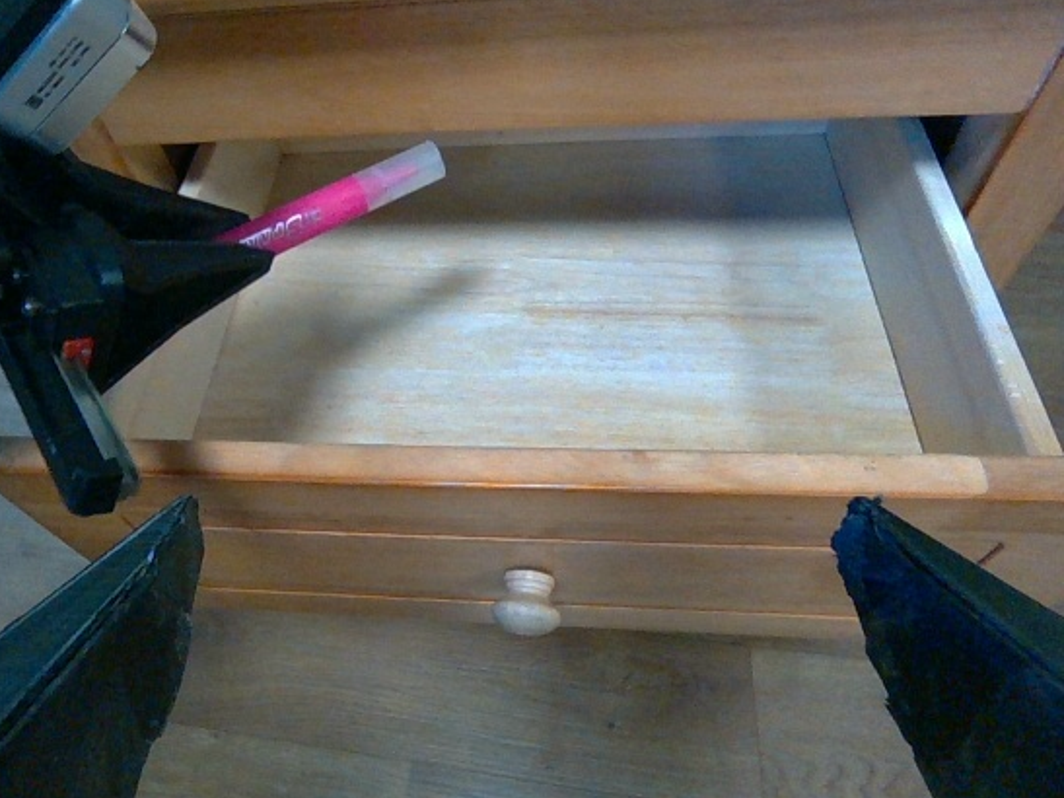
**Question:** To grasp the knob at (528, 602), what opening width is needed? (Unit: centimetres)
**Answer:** 2.0 cm

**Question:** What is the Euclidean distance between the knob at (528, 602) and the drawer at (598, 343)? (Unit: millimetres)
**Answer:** 153 mm

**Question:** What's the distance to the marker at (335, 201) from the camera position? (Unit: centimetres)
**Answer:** 29.5 cm

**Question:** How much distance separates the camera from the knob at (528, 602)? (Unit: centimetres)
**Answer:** 27.1 cm

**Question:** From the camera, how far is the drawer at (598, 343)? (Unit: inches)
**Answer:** 15.2 in

